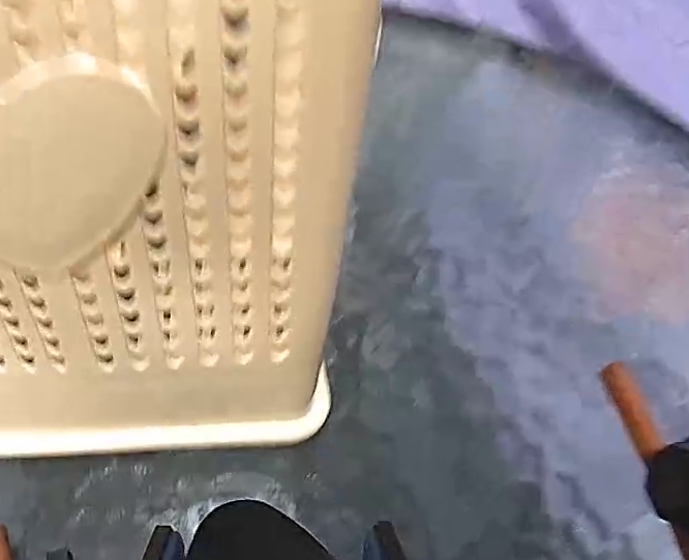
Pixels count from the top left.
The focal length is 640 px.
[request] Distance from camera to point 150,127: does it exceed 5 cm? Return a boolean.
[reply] true
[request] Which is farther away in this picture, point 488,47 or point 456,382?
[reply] point 488,47
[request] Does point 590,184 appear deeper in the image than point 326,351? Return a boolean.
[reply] true
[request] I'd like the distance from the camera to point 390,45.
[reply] 44.7 cm
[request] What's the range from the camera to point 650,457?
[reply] 13.8 cm
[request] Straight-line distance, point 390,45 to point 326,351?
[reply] 30.8 cm
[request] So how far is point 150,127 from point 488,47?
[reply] 42.1 cm
